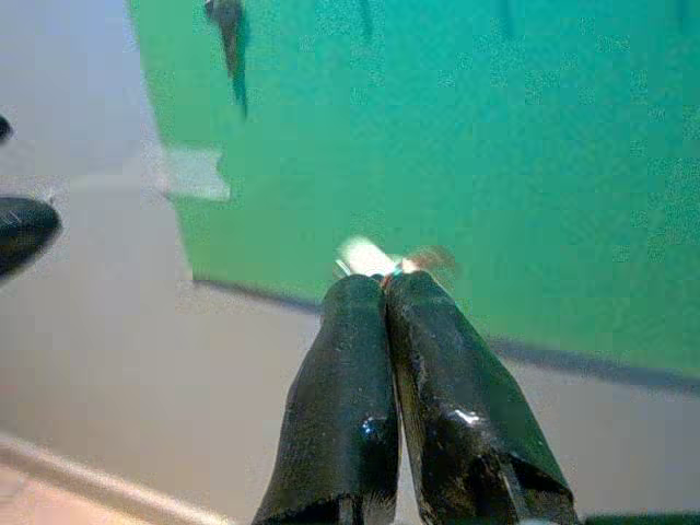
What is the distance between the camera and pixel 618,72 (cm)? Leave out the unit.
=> 26.8
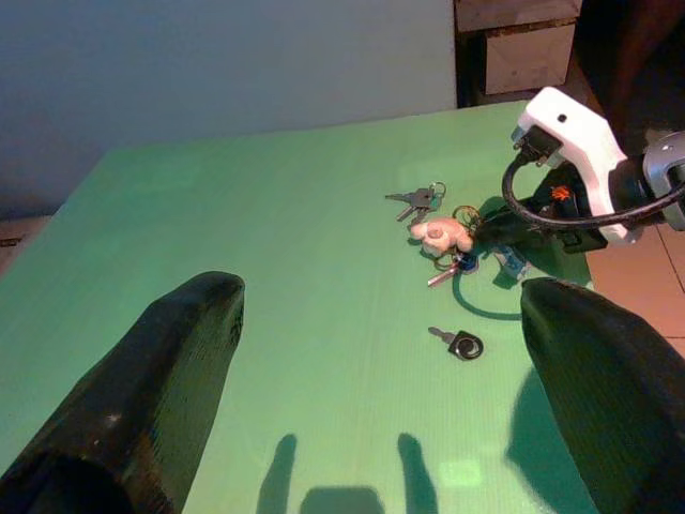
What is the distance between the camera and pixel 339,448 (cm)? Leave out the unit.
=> 28.5
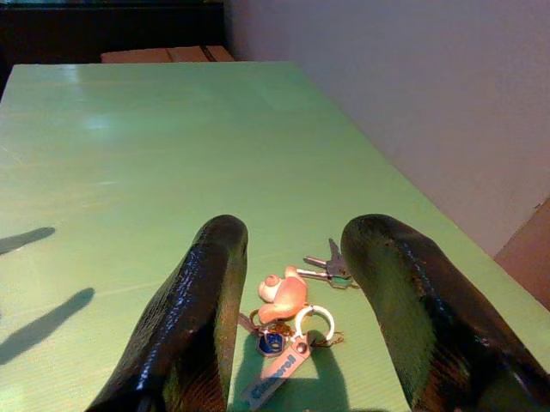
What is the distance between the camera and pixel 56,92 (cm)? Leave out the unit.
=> 46.3
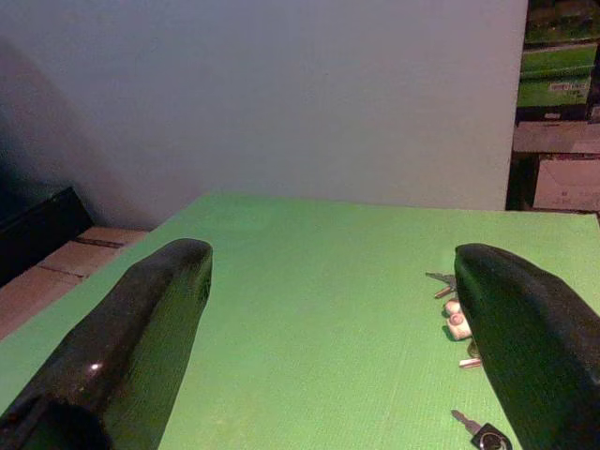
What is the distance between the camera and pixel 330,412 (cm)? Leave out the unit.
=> 29.8
